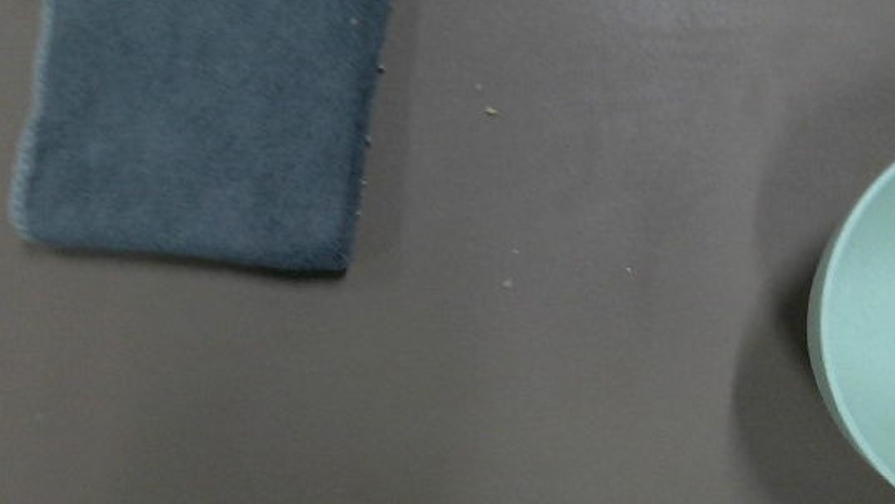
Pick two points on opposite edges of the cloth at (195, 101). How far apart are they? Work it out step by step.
True span ~ 12.0 cm
Endpoints: (36, 101), (370, 103)
Span in the image = sqrt((370 - 36)**2 + (103 - 101)**2) = 334 px
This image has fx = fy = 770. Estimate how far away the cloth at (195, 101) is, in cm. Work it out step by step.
Depth = focal length * true span / span in the image = 770 * 12.0 / 334 = 27.7 cm
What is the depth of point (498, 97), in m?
0.29
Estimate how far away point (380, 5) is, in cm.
28.9
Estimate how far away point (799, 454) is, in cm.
29.2
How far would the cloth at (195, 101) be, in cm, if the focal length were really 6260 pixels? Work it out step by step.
Depth = focal length * true span / span in the image = 6260 * 12.0 / 334 = 224.9 cm
